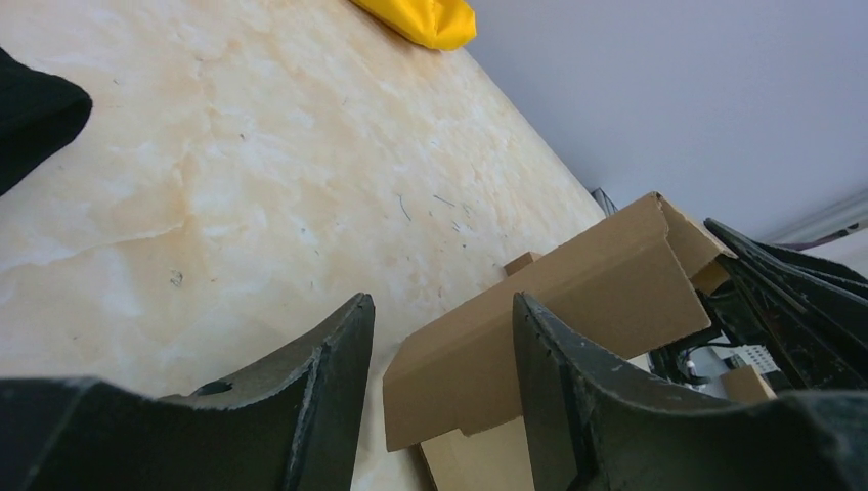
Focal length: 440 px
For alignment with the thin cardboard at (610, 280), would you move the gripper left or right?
Right

